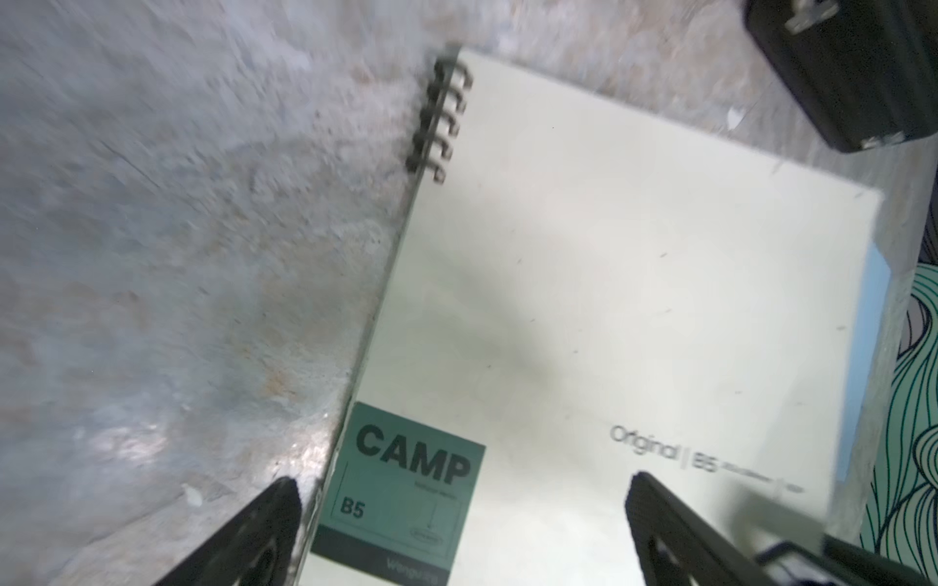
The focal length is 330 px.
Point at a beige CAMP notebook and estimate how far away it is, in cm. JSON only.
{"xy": [613, 328], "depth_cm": 13.8}
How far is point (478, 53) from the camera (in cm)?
14.8
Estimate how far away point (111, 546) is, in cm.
10.4
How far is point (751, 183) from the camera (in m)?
0.146
